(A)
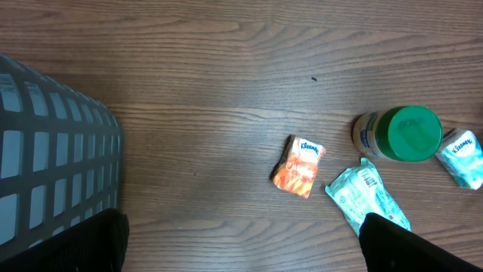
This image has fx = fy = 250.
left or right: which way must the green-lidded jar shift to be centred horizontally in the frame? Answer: left
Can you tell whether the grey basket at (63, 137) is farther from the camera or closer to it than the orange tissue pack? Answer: closer
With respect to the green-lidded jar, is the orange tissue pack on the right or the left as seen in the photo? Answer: left
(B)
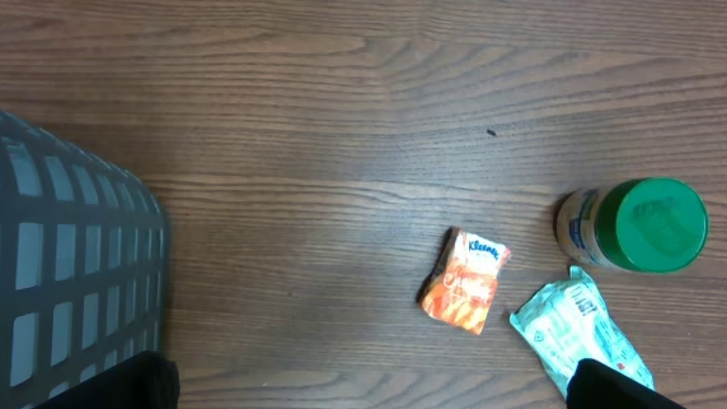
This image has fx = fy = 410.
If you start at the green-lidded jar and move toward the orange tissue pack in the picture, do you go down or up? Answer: down
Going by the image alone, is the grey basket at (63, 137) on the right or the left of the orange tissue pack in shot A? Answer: left
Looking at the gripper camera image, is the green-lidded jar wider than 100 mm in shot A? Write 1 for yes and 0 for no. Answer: 0
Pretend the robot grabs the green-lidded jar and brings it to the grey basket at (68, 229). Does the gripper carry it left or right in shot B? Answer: left
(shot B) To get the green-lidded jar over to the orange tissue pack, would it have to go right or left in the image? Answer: left
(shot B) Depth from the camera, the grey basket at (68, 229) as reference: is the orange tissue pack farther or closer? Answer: farther
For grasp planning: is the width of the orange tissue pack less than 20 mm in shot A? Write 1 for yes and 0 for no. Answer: 0
